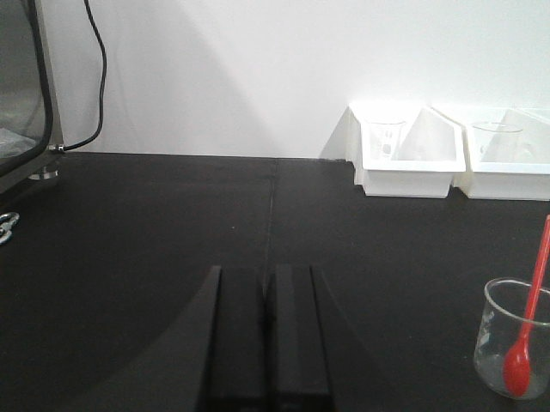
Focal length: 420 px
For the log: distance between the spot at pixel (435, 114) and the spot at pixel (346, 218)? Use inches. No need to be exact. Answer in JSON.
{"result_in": 12}

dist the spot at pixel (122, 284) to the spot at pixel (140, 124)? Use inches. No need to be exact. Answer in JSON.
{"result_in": 20}

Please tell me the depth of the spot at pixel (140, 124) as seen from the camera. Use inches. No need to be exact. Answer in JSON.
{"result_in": 35}

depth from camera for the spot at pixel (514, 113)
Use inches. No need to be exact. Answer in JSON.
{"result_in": 32}

